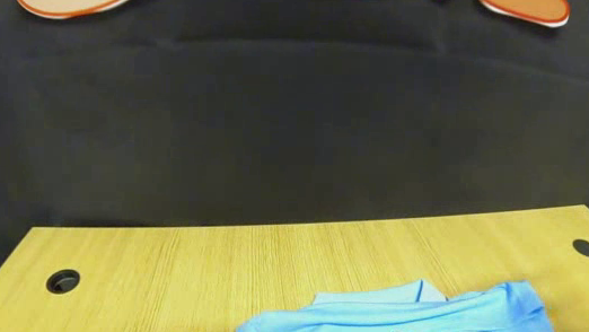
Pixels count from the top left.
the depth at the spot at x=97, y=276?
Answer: About 0.442 m.
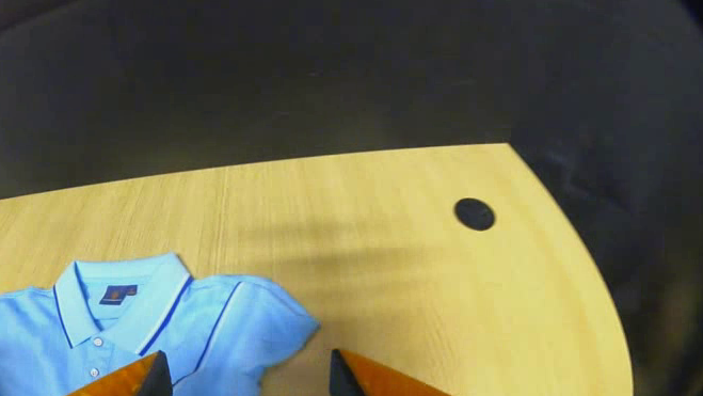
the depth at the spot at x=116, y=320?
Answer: About 0.240 m.
